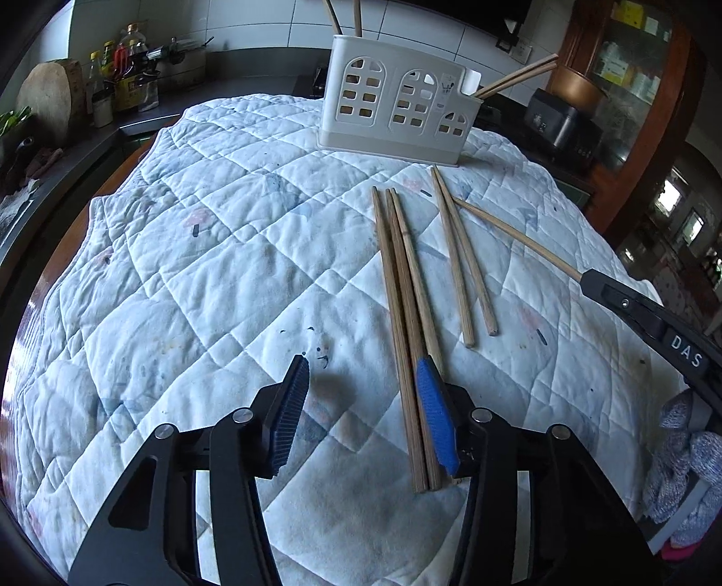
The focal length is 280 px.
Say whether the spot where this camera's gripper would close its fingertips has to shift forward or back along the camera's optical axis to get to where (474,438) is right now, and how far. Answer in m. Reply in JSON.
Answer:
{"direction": "back", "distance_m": 0.061}

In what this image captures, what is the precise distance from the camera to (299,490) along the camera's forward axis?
9.7 centimetres

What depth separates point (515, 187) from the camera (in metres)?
0.360

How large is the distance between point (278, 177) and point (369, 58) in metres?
0.162

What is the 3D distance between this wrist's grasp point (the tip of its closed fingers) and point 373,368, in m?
0.013

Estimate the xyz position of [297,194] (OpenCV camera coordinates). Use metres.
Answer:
(-0.058, -0.085, 0.228)

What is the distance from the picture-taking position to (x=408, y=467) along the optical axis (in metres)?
0.112

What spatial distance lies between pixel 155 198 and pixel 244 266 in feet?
0.467

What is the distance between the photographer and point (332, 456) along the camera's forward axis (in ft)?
0.363

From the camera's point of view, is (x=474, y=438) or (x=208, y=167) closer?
(x=474, y=438)

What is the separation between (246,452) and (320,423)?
0.061 m

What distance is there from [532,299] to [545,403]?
0.092m

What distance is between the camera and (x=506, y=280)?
211mm

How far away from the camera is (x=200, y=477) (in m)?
0.088

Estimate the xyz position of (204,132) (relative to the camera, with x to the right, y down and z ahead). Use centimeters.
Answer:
(-22.6, -22.5, 29.9)

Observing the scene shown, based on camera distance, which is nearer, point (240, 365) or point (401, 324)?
point (240, 365)

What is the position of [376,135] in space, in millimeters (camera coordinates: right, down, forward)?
(15, -184, 291)

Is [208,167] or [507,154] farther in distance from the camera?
[507,154]

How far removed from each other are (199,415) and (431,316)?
0.140 metres

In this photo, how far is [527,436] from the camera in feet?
0.218

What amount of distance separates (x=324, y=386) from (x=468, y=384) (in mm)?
81

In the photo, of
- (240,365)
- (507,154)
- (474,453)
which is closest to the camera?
(474,453)

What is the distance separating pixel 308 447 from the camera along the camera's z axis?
11.1 centimetres

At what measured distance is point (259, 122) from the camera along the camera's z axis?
13.37 inches

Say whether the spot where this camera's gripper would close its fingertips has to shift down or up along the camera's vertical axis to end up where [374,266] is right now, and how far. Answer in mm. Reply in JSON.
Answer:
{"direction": "up", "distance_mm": 52}

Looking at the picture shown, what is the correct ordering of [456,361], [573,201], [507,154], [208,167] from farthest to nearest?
[573,201], [507,154], [208,167], [456,361]

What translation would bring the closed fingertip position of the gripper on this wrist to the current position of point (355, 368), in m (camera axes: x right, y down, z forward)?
(-0.004, 0.005, 0.009)
